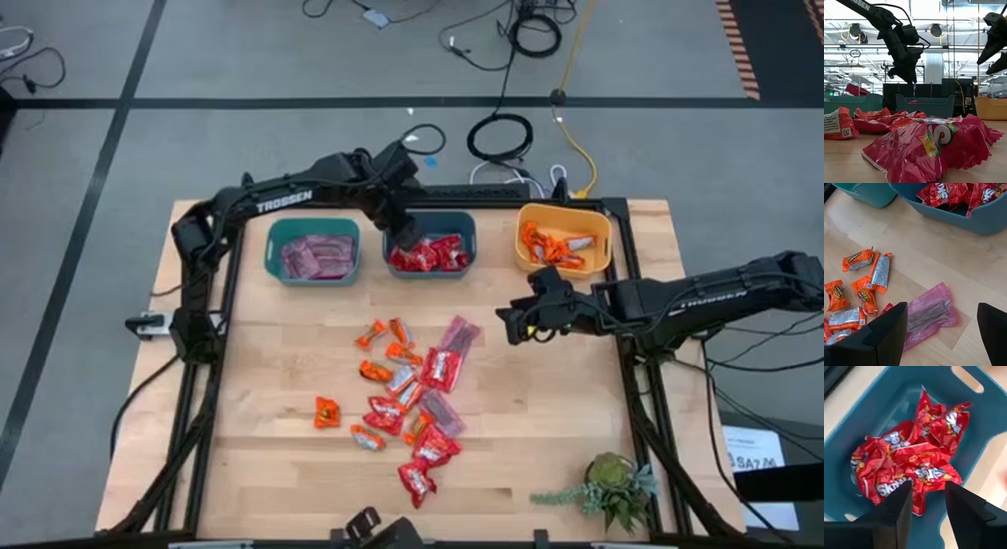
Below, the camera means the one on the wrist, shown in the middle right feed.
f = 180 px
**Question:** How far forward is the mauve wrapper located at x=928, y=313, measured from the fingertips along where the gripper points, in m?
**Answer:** 0.129 m

